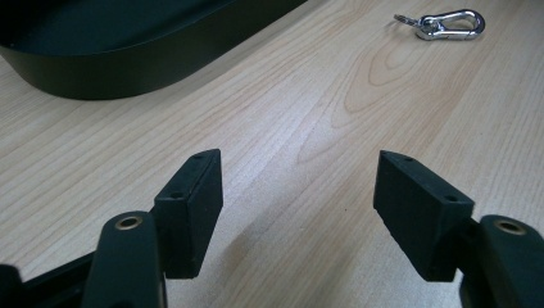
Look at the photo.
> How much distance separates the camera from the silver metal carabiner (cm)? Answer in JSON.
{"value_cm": 19.3}
